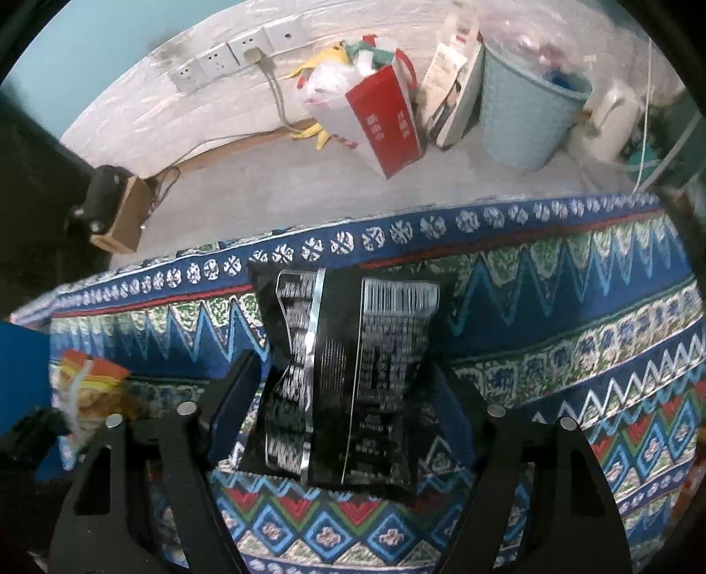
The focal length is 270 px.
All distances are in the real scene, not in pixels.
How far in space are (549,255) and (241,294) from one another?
154 mm

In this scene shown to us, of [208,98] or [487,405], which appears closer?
[487,405]

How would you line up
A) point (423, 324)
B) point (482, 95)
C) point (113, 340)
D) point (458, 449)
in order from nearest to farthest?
point (458, 449) → point (423, 324) → point (113, 340) → point (482, 95)

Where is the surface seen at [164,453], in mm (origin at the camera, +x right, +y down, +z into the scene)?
(-48, 45, 52)

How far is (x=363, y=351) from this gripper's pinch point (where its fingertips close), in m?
0.043

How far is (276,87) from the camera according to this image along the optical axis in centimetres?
51.6

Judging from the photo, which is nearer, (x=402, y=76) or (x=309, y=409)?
(x=309, y=409)

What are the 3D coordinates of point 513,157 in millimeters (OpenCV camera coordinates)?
(390, -290, 475)

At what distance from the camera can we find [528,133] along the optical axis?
38.6 centimetres

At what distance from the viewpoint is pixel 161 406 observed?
143 mm

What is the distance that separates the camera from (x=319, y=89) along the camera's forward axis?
1.144ft

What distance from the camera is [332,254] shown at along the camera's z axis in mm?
123

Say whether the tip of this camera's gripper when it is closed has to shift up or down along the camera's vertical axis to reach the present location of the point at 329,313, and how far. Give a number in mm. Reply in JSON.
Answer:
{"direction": "up", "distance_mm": 27}

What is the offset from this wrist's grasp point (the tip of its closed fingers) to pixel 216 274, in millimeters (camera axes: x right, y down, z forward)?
(-67, -43, 5)

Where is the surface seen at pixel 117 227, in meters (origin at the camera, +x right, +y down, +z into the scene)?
(-0.695, -0.182, 0.619)

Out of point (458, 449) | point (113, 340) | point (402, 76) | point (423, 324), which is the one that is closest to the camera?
point (458, 449)

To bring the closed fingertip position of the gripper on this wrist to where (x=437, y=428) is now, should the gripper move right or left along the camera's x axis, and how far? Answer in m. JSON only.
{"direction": "right", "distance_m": 0.046}

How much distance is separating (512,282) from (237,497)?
19.7 centimetres

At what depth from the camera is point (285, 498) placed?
120 millimetres

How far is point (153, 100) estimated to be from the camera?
454mm

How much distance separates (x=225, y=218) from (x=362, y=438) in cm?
67.8

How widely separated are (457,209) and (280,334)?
0.094 m

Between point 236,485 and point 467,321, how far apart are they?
0.163m

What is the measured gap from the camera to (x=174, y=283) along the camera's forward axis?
0.140m

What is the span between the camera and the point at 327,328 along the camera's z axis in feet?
0.297

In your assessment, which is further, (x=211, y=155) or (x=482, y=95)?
(x=211, y=155)

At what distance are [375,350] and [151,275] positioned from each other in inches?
5.78
